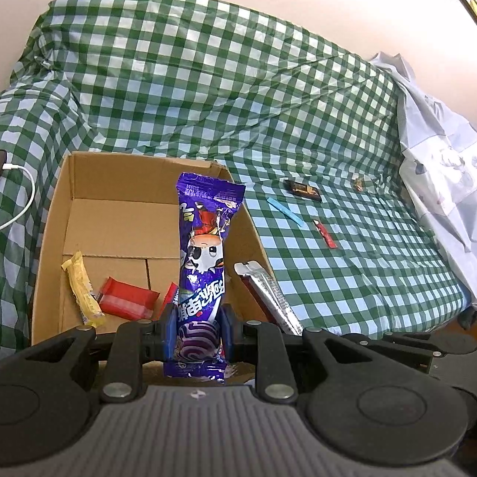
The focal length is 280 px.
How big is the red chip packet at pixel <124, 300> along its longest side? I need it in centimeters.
Approx. 8.1cm.
